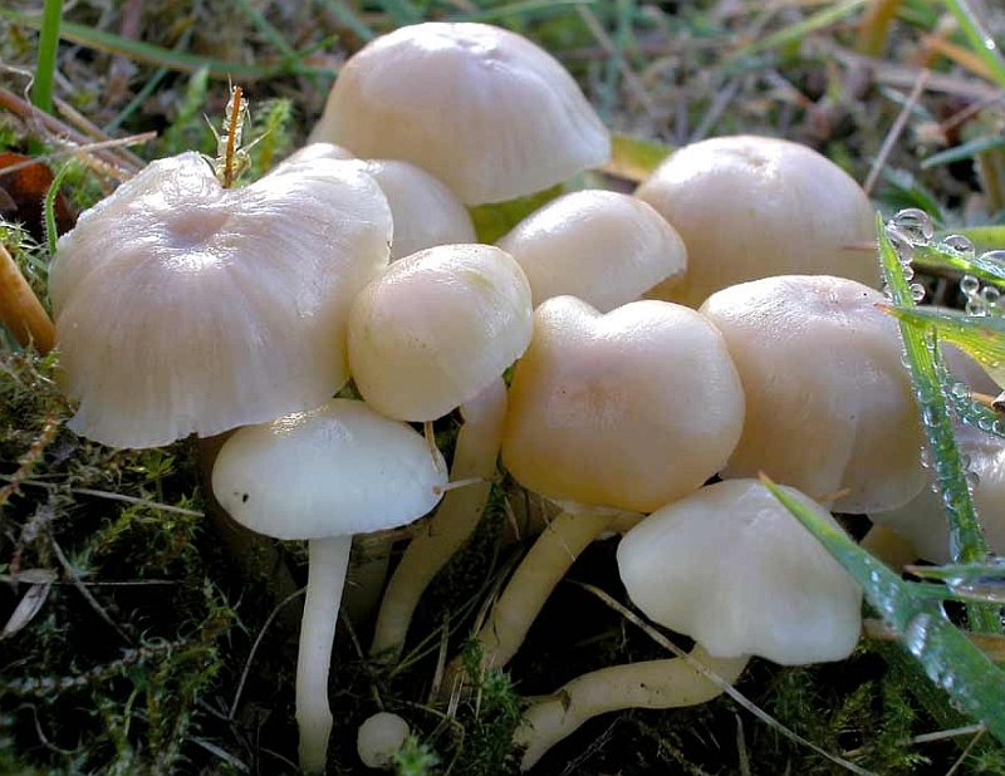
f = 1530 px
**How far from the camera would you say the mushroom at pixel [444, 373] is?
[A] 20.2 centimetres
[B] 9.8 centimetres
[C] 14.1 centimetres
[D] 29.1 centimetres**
[C] 14.1 centimetres

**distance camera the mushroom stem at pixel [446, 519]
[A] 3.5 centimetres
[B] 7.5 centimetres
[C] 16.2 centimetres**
[C] 16.2 centimetres

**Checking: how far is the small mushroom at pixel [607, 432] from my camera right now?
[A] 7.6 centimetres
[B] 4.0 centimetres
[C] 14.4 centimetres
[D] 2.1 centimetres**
[C] 14.4 centimetres

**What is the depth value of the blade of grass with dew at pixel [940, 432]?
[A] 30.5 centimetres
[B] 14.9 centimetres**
[B] 14.9 centimetres

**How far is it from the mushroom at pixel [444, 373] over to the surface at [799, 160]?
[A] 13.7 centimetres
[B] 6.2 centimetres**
[B] 6.2 centimetres

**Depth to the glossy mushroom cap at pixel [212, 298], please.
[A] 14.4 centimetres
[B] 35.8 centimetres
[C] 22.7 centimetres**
[A] 14.4 centimetres

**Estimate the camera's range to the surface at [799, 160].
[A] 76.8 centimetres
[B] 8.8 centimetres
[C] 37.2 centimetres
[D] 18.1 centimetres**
[D] 18.1 centimetres

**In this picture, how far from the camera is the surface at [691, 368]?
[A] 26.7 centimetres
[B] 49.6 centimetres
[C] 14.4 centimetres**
[C] 14.4 centimetres

